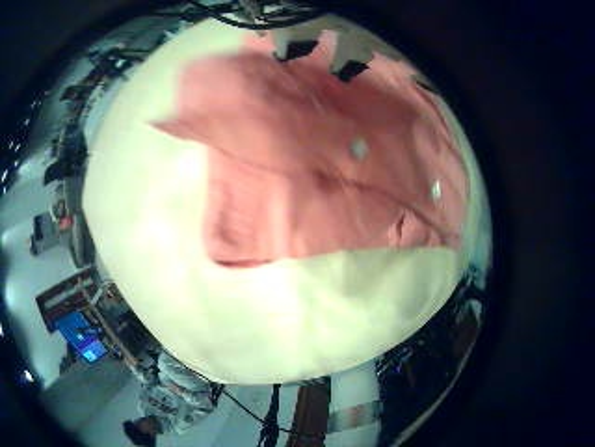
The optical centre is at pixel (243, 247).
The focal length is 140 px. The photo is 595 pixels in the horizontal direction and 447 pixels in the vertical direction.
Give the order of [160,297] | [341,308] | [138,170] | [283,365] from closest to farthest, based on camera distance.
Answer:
[341,308]
[138,170]
[283,365]
[160,297]

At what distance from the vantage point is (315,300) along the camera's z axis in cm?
13.5

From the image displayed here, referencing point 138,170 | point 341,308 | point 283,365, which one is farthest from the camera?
point 283,365

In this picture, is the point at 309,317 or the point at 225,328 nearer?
the point at 309,317

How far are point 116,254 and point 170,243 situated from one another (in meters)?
0.21

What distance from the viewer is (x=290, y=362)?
0.18 metres

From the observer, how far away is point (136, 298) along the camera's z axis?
11.03 inches

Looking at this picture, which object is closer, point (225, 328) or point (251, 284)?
point (251, 284)

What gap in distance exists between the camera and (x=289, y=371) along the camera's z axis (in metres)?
0.19

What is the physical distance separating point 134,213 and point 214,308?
7.69 inches

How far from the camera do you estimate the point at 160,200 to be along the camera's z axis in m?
0.16

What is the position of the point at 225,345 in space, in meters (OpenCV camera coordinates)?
(-0.030, 0.171, 0.211)

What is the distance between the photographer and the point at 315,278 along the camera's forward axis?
0.419 ft

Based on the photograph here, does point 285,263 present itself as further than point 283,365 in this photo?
No

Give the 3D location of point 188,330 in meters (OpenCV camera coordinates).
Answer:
(-0.105, 0.160, 0.234)

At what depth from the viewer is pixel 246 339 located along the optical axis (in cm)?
18.9

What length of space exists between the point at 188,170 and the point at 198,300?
17.3 cm

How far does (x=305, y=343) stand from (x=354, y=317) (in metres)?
0.07

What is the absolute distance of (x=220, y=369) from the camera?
261 mm

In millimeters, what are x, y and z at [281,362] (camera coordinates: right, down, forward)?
(64, 190, 185)

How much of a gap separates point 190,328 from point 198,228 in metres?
0.20

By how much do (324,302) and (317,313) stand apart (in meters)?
0.02

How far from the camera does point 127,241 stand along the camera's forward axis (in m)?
0.22
